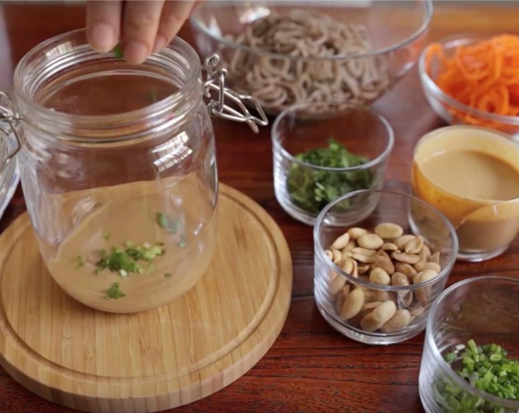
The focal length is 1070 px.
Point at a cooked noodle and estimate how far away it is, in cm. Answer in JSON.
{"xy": [300, 72], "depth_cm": 70.1}
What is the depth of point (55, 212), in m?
0.582
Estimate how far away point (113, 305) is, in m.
0.573
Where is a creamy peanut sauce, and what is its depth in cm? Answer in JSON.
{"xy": [138, 229], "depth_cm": 59.4}
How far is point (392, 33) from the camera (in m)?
0.806
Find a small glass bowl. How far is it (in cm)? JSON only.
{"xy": [400, 295], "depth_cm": 55.8}
